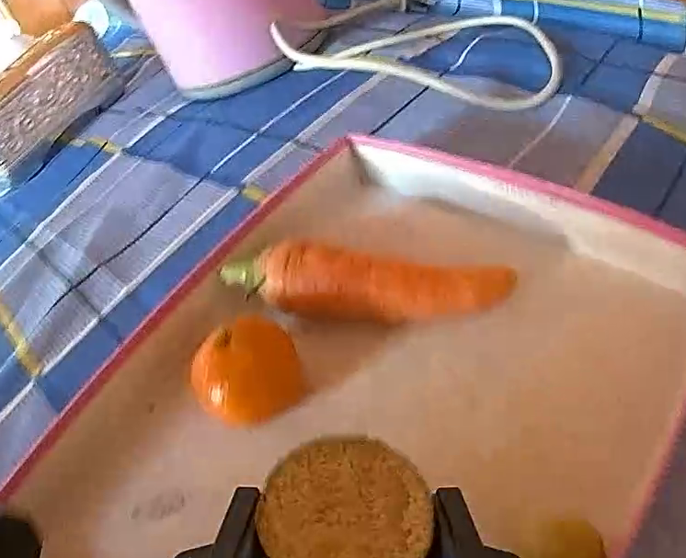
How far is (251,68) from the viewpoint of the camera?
1.363 ft

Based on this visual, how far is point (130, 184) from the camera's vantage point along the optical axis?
37.9cm

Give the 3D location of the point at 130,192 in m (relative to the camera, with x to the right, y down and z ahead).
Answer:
(-0.146, -0.062, 0.369)

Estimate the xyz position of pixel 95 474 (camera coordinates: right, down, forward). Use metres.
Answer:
(-0.102, 0.078, 0.206)

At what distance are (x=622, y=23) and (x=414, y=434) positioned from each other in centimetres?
34.9

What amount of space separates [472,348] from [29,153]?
468 millimetres

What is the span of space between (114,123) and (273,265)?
0.348 metres

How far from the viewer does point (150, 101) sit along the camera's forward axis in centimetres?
48.7

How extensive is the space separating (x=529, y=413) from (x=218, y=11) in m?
0.357

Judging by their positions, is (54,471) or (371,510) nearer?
(371,510)

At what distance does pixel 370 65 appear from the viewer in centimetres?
32.0

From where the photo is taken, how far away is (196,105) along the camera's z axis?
0.439m

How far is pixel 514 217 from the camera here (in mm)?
237

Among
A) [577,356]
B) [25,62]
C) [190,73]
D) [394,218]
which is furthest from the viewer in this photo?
[25,62]

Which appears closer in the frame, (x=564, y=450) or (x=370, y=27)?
(x=564, y=450)

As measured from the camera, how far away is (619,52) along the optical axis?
12.55 inches

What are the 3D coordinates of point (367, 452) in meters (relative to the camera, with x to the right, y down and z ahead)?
(0.005, 0.034, 0.107)

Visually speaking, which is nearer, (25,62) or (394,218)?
(394,218)

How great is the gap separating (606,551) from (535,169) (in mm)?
191

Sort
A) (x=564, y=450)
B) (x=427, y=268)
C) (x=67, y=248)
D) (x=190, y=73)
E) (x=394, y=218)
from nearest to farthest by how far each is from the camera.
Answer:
(x=564, y=450) → (x=427, y=268) → (x=394, y=218) → (x=67, y=248) → (x=190, y=73)

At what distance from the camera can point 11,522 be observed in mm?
110

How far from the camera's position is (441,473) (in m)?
0.175

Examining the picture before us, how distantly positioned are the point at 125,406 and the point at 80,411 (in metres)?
0.021
